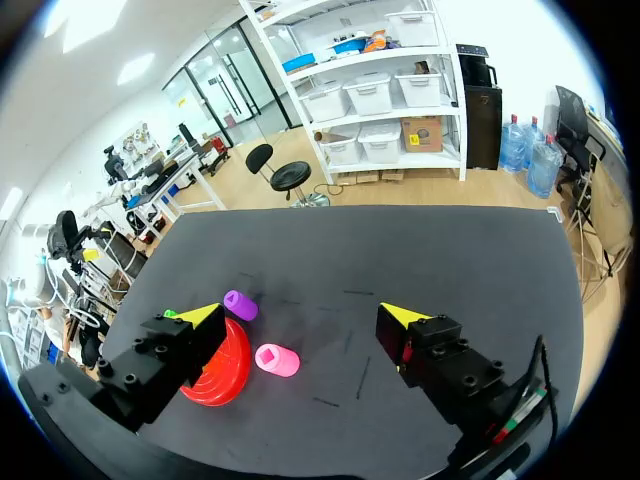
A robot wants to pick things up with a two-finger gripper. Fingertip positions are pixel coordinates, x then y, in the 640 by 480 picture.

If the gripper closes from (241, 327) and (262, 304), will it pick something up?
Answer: No

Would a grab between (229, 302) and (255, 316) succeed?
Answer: Yes

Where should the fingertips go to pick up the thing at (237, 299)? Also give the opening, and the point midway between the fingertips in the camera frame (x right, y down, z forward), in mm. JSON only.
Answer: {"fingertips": [[234, 320], [252, 293]], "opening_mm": 54, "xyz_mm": [-104, 120, 319]}

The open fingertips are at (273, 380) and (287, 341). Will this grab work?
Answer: Yes

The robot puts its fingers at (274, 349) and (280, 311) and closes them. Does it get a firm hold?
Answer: No

